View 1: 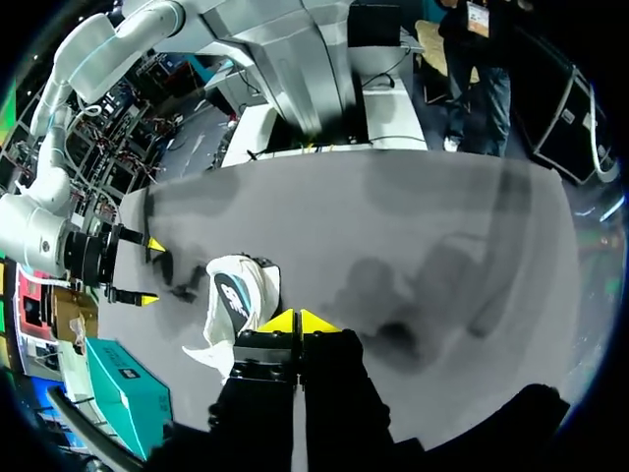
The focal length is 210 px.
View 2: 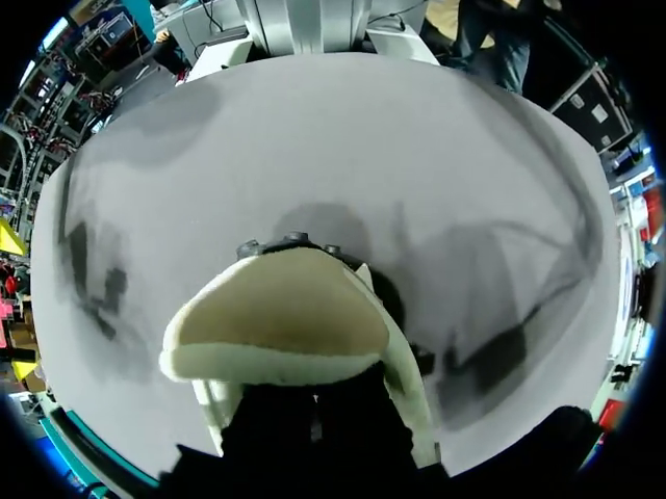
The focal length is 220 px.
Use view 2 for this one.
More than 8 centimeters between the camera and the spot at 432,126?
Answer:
Yes
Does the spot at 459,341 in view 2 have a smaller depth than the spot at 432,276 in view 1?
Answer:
Yes
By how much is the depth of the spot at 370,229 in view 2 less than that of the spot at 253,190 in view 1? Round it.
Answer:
29 centimeters
